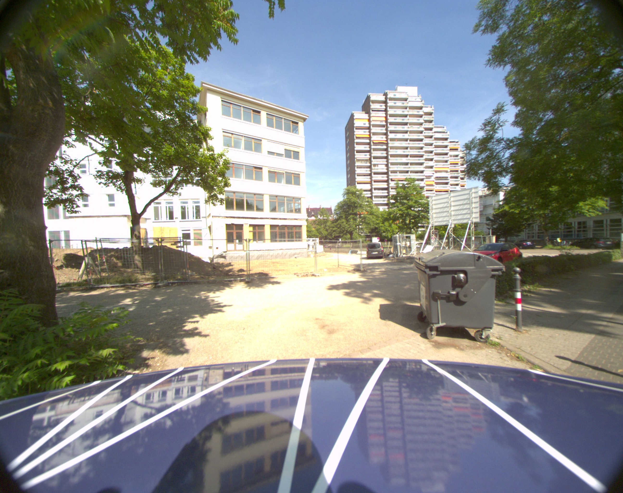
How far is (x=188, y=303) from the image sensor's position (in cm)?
711

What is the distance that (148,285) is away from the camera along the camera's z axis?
30.8 feet

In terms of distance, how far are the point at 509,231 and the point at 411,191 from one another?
21392 millimetres

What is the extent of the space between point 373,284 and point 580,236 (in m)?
47.5

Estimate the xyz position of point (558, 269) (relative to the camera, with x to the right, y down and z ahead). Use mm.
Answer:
(9250, 790, 8242)

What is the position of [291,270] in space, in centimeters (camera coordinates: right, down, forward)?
(-149, 150, 1536)

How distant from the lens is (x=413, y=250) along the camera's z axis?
86.9 ft

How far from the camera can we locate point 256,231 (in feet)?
97.4

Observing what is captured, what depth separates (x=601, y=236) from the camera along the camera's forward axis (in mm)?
33371

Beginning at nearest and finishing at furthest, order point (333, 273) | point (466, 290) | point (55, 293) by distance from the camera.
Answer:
point (466, 290) < point (55, 293) < point (333, 273)

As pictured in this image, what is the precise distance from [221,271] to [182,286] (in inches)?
255

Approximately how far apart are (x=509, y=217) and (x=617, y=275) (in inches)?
1367

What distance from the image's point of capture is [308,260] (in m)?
23.8

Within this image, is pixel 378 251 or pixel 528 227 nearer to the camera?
pixel 378 251

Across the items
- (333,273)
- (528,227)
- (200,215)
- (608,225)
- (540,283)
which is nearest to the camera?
(540,283)

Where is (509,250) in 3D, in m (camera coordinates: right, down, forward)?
(12.17, 0.12, 13.54)

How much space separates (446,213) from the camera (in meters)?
24.2

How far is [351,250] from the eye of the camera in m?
37.9

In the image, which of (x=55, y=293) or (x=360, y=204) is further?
(x=360, y=204)

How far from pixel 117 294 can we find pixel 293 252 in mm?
24224

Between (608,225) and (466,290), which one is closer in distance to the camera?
(466,290)

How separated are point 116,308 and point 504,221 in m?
48.0

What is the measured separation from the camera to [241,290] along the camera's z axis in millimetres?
8896
